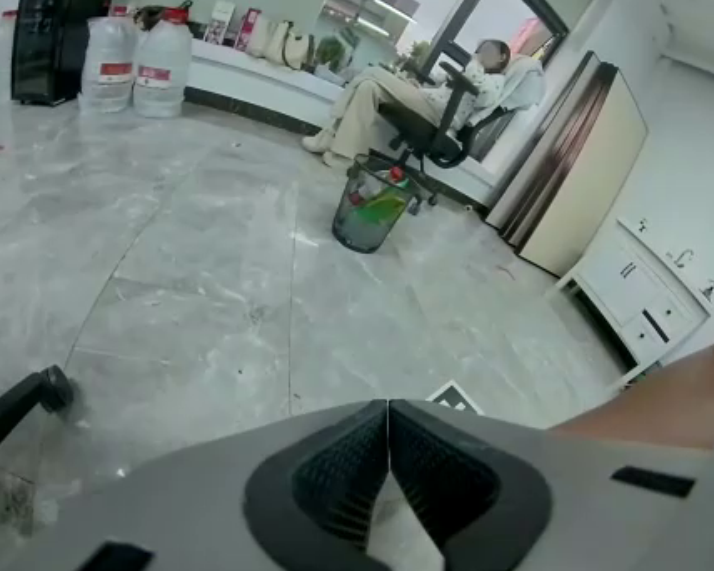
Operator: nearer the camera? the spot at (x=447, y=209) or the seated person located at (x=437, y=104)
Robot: the seated person located at (x=437, y=104)
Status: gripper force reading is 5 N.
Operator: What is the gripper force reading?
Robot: 5 N
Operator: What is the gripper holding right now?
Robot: The gripper isn't holding anything.
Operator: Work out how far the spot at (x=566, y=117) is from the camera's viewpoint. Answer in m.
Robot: approx. 1.50 m
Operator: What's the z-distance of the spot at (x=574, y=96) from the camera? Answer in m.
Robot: approx. 1.38 m
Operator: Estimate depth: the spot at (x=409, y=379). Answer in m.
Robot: approx. 0.59 m
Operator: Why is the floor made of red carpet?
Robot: It isn't; it's grey tile.
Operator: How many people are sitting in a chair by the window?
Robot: There is one person sitting there.
